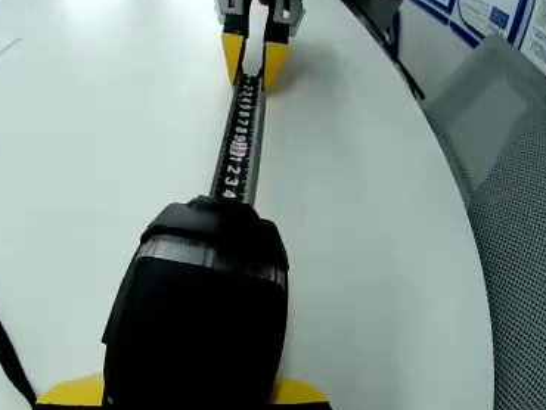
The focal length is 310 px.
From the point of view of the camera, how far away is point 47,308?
12.5cm

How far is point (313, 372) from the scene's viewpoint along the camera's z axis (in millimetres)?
143

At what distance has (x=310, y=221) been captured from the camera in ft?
0.663

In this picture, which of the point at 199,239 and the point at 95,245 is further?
the point at 95,245

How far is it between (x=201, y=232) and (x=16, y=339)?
131 mm

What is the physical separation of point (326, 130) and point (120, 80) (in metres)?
0.200

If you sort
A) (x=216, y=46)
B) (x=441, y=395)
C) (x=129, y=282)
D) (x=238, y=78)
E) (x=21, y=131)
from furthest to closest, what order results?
(x=216, y=46)
(x=238, y=78)
(x=21, y=131)
(x=441, y=395)
(x=129, y=282)

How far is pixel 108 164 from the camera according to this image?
0.635 ft

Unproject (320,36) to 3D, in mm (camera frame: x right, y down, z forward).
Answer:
(89, -265, 445)

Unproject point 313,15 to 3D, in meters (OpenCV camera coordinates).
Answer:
(0.099, -0.364, 0.528)

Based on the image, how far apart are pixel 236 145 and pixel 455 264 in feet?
0.628

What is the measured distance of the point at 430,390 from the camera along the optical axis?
14.9 cm

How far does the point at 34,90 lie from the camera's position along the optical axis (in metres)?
0.233

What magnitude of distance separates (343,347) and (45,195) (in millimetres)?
207

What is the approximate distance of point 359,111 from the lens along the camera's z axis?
1.011ft

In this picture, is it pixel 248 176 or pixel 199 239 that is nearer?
pixel 199 239

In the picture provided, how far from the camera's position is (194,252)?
70 mm

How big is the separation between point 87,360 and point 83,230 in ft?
0.255

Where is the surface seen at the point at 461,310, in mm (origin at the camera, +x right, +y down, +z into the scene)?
(142, 71, 189)

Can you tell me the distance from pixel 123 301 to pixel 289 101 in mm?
261

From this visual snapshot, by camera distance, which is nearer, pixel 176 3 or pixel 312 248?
pixel 312 248

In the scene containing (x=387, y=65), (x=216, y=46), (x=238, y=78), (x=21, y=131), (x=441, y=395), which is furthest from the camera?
(x=387, y=65)

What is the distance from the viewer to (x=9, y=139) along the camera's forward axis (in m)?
0.188
